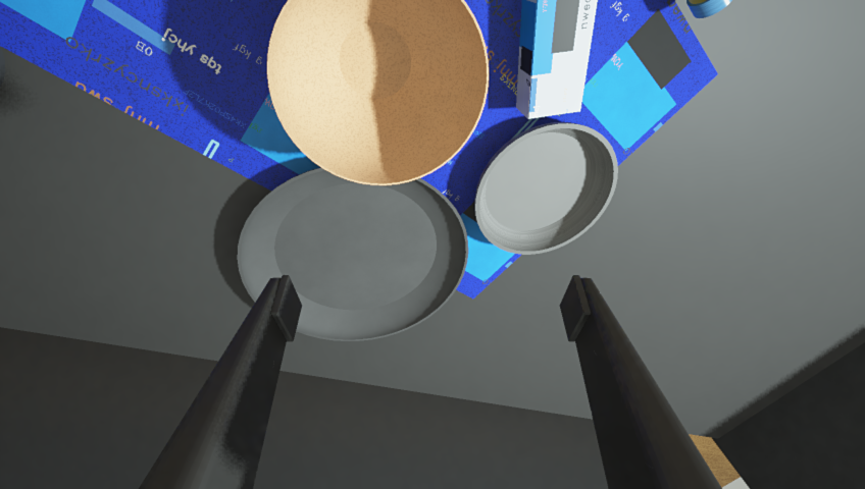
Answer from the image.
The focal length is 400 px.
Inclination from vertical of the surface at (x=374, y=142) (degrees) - 37 deg
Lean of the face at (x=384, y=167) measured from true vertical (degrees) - 13 deg
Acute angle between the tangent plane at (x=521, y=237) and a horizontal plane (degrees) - 51 deg
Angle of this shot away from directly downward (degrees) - 38 deg
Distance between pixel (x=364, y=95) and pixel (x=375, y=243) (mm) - 155 mm
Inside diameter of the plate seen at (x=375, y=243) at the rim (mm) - 225 mm
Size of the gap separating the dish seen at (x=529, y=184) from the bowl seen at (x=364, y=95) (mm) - 64 mm
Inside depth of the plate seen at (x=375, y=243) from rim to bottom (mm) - 22 mm
